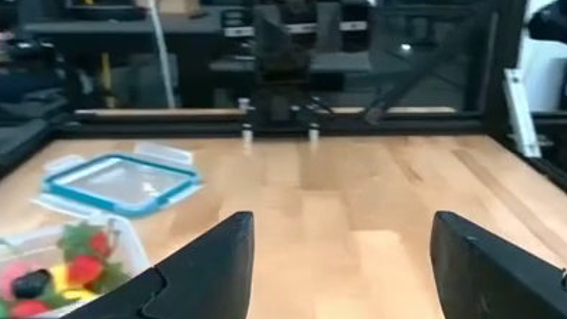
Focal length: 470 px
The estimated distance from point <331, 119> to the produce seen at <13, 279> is 21.2 in.
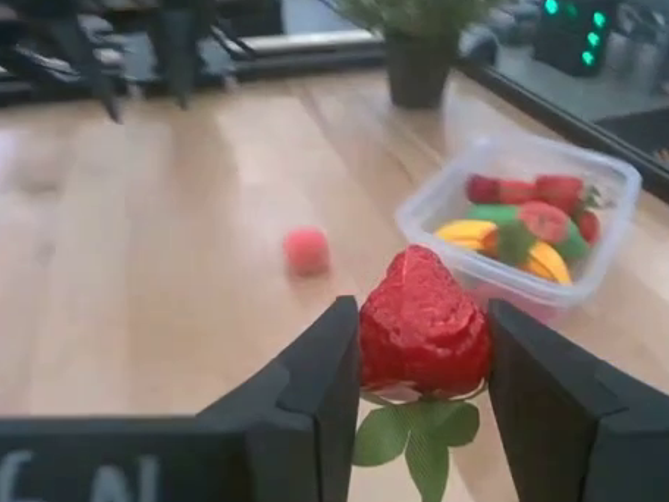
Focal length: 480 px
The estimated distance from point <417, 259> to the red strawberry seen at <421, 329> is 0.9 in.
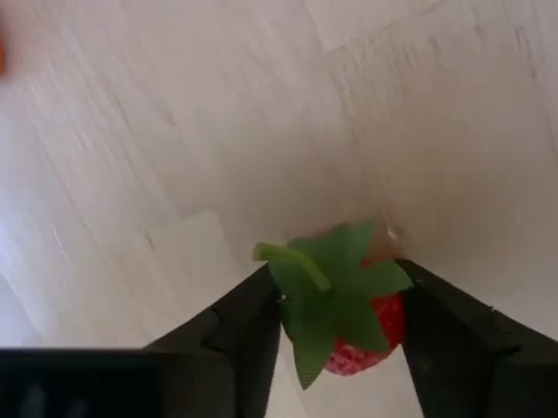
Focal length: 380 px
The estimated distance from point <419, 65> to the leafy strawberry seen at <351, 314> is 2.4 in.
